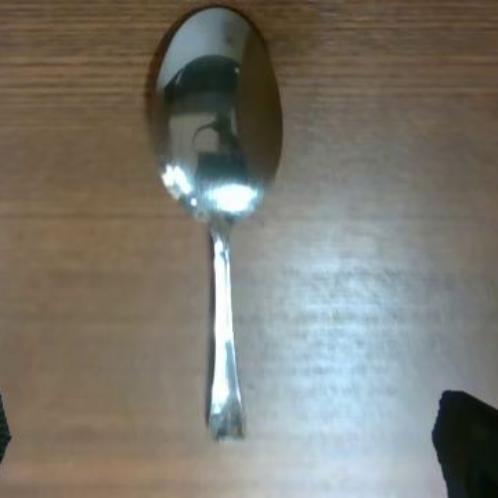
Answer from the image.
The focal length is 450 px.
Relative to where the gripper currently aims, the silver metal spoon at (217, 139) lies 0 millimetres right and 43 millimetres up.
